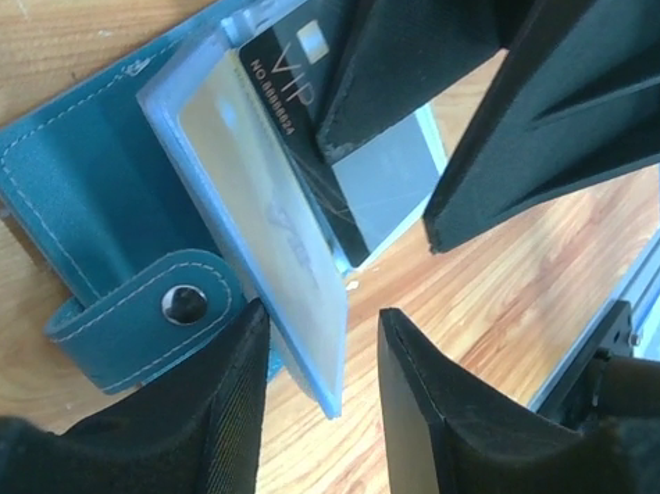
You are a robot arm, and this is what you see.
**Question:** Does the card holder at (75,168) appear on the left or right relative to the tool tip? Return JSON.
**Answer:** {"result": "left"}

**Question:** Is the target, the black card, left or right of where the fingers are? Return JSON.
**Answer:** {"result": "left"}

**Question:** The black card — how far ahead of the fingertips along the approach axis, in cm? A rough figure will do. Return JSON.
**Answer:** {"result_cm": 8}

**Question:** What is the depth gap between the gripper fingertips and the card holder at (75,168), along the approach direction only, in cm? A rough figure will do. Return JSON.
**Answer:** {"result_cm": 2}

